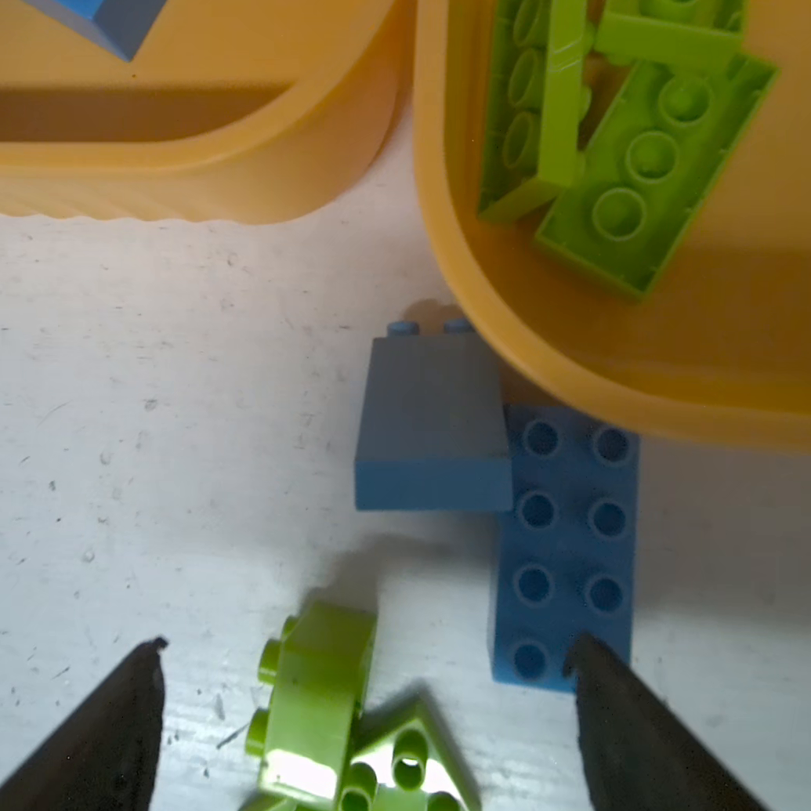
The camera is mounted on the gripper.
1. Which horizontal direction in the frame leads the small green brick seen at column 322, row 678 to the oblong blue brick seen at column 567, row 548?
right
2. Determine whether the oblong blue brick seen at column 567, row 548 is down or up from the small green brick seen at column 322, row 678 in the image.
up
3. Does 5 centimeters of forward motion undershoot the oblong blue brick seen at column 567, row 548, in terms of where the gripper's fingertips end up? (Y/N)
N
